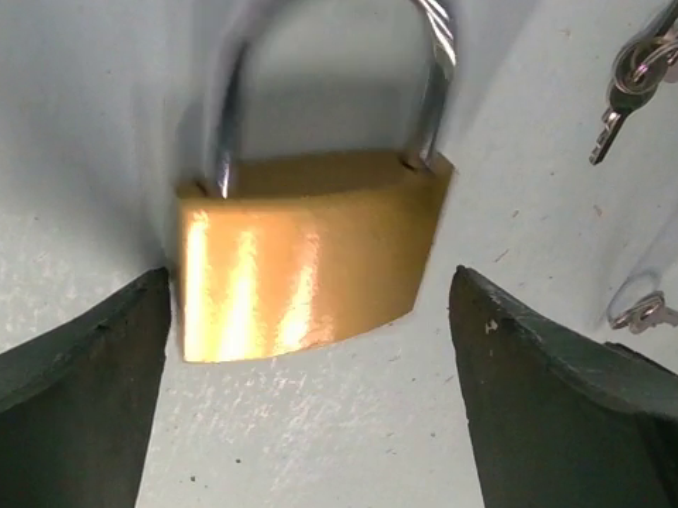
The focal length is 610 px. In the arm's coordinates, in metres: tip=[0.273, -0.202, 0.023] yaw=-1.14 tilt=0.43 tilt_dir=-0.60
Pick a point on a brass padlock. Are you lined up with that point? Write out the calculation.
Brass padlock: pixel (310, 226)
Spot straight below the gripper: (310, 287)
Gap right in the image ~ -0.001 m
Gap up in the image ~ 0.021 m
Image right, in the arm's axes = (cos(yaw), sin(yaw)) = (cos(-1.14), sin(-1.14)) = (0.418, -0.909)
Image up, in the arm's axes = (-sin(yaw), cos(yaw)) = (0.909, 0.418)
Move = gap right * image right + gap up * image up = -0.001 * (0.418, -0.909) + 0.021 * (0.909, 0.418) = (0.019, 0.010) m
New position = tip + move = (0.273, -0.202) + (0.019, 0.010) = (0.292, -0.192) m
Distance to move = sqrt(0.019**2 + 0.010**2) = 0.021 m
Lined up (within 0.02 m)? 0.021 >= 0.02, so no
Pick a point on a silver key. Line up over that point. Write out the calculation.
Silver key: pixel (647, 57)
Spot straight below the gripper: (310, 287)
Gap right in the image ~ 0.102 m
Gap up in the image ~ 0.039 m
Image right, in the arm's axes = (cos(yaw), sin(yaw)) = (cos(-1.14), sin(-1.14)) = (0.418, -0.909)
Image up, in the arm's axes = (-sin(yaw), cos(yaw)) = (0.909, 0.418)
Move = gap right * image right + gap up * image up = 0.102 * (0.418, -0.909) + 0.039 * (0.909, 0.418) = (0.078, -0.076) m
New position = tip + move = (0.273, -0.202) + (0.078, -0.076) = (0.351, -0.278) m
Distance to move = sqrt(0.078**2 + (-0.076)**2) = 0.109 m
Lined up to begin with (within 0.02 m)? 0.109 >= 0.02, so no
